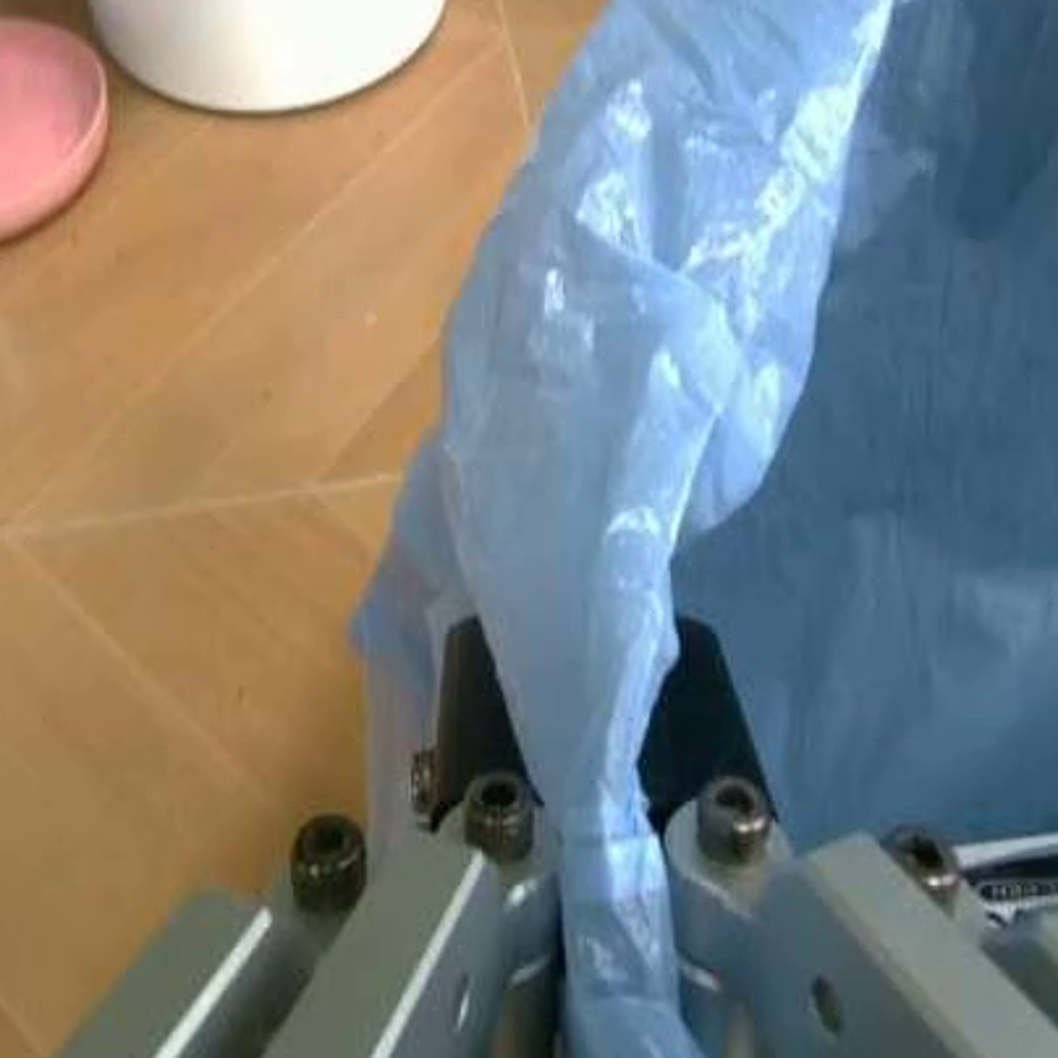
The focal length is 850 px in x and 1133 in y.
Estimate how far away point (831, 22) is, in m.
0.102
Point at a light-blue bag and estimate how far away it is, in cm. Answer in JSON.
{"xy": [1017, 210], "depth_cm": 17.0}
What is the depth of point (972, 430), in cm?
19.3
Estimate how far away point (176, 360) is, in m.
0.607
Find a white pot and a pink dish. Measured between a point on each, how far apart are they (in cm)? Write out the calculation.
White pot: pixel (221, 35), depth ≈ 68.2 cm
Pink dish: pixel (35, 145), depth ≈ 68.0 cm
Offset in the image plane ≈ 16.5 cm
Depth offset = 68.2 - 68.0 = 0.2 cm
Distance = sqrt(offset in the image plane^2 + depth offset^2) = sqrt(16.5^2 + 0.2^2) = 16.5 cm
